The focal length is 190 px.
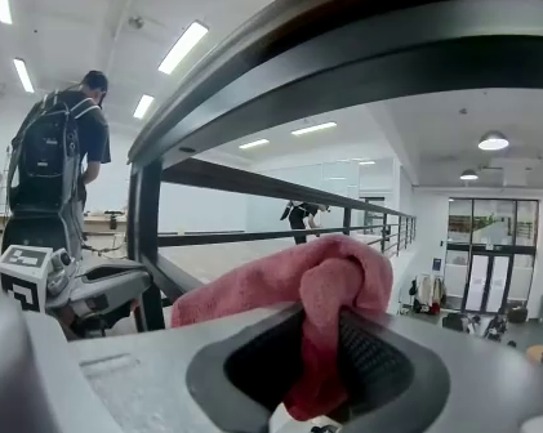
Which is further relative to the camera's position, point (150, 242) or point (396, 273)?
point (396, 273)

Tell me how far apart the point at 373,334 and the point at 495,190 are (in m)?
7.510

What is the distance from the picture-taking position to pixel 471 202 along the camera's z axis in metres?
4.075

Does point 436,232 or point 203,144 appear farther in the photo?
point 436,232

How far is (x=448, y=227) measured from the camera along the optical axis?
456.3 centimetres

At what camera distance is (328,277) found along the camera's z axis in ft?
0.311

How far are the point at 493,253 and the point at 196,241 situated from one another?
25.141 ft

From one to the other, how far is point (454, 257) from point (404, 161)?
13.927 feet

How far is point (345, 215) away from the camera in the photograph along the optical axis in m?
1.344

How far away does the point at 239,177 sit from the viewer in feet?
2.192

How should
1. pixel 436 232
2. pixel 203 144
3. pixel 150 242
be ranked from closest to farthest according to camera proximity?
pixel 203 144
pixel 150 242
pixel 436 232

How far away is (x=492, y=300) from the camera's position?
3.401 meters

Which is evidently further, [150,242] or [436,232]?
[436,232]

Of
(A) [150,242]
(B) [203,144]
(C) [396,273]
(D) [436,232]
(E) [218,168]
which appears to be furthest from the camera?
(D) [436,232]

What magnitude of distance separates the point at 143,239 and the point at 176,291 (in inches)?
6.77

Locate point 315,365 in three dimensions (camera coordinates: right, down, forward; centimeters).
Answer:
(2.0, 8.4, 9.3)

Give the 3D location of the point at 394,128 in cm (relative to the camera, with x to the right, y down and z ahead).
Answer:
(154.1, -116.9, 203.4)

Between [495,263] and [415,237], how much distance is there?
2908 mm

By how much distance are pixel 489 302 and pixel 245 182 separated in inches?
313.05

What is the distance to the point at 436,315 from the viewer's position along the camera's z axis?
4196 mm

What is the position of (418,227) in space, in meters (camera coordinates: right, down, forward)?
(4.795, 0.421, 5.210)

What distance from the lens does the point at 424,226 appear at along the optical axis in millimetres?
5066

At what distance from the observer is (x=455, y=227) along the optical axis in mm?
4428
